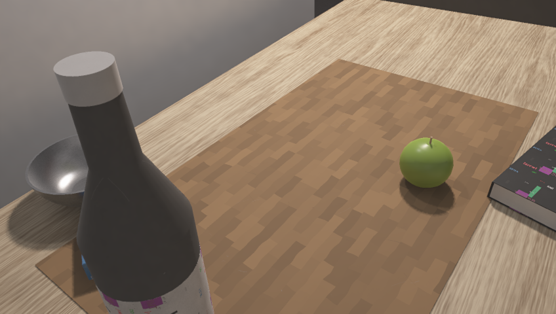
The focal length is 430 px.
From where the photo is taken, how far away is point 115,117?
23.3cm

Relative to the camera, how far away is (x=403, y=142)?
67.2 cm

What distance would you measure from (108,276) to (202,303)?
0.085 m

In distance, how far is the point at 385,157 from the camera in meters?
0.643

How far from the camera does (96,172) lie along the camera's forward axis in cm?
24.9

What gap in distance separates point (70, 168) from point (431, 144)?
19.75 inches

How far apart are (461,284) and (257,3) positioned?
0.893m

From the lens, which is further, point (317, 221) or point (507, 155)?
point (507, 155)

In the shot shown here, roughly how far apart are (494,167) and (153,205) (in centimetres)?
52.1

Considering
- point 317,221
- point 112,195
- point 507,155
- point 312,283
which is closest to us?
point 112,195

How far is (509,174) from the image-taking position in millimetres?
564

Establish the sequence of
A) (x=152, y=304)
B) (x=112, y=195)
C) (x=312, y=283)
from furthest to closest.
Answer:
(x=312, y=283) > (x=152, y=304) > (x=112, y=195)

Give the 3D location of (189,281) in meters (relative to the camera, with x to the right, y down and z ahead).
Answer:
(-0.061, 0.087, 0.302)

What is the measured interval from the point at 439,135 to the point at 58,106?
644 millimetres

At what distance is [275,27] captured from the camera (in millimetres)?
1238

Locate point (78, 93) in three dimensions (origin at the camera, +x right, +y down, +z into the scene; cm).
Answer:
(-10.0, -3.2, 21.7)

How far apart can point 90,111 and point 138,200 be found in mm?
61

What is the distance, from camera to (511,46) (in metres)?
0.951

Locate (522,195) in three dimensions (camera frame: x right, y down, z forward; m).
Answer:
(0.299, 0.048, 0.531)

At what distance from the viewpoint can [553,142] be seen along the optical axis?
24.27 inches

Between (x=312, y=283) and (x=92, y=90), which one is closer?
(x=92, y=90)

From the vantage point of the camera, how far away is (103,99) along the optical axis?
0.223 metres
